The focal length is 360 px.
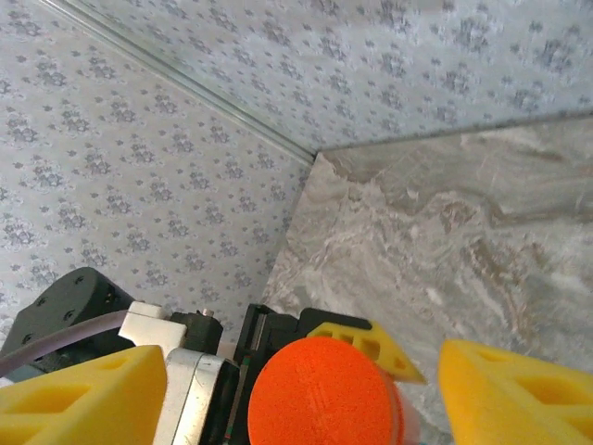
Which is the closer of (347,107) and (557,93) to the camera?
(557,93)

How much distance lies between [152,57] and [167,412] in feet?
2.499

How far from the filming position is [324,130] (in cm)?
78.5

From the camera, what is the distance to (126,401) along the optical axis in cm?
7.4

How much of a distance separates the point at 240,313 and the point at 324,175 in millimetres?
395

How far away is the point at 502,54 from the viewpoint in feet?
1.310

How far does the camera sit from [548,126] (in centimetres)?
45.4

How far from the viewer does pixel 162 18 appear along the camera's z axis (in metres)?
0.598

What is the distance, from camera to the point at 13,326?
205mm

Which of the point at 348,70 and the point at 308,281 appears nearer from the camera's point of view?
the point at 348,70

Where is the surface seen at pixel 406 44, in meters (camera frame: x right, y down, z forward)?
(0.134, -0.220, 0.442)

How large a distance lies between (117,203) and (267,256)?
0.367 meters

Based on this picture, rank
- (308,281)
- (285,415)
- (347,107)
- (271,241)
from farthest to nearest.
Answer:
(271,241), (308,281), (347,107), (285,415)

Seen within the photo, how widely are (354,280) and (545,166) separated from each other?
12.80 inches

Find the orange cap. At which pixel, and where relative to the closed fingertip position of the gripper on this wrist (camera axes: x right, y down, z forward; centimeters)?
(320,394), offset (0.6, 2.2, 2.8)

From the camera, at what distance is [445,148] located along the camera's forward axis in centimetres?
57.8

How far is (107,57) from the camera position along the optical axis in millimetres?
700

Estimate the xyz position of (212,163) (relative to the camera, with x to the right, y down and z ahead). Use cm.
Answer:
(-19.5, -13.6, 82.7)
